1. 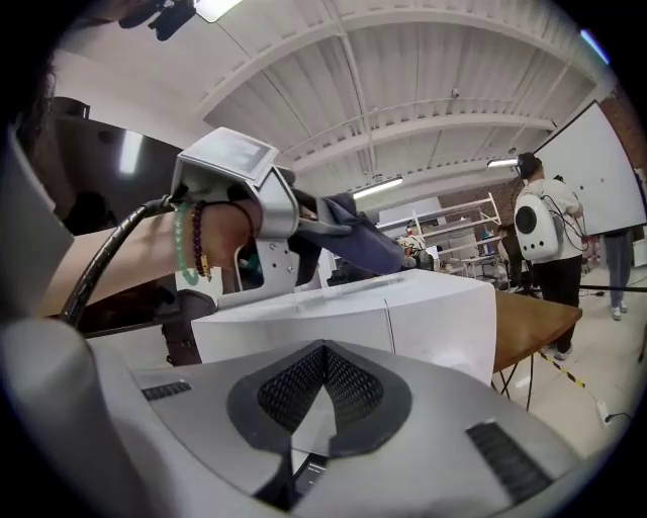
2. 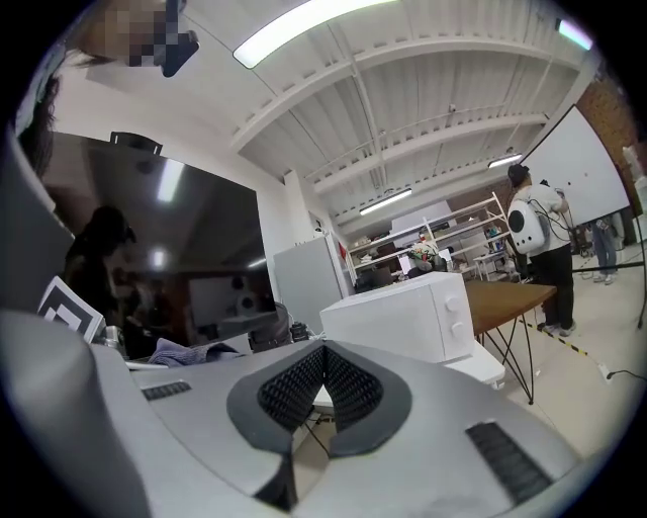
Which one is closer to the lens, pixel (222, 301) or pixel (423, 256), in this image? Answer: That's pixel (222, 301).
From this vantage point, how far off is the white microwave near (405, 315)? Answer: Close to 15.7 in.
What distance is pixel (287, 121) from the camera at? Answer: 52.4 in.
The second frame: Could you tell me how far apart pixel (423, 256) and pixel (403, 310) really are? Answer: Around 58.2 in.
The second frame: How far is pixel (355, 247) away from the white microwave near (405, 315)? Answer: My estimate is 132.0 in.
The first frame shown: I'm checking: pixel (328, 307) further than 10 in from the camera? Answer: No.
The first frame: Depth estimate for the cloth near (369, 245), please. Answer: 8.1 in.
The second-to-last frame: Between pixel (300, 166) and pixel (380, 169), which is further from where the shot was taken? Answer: Pixel (380, 169) is further.
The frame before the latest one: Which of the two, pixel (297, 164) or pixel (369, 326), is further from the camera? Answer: It would be pixel (297, 164).
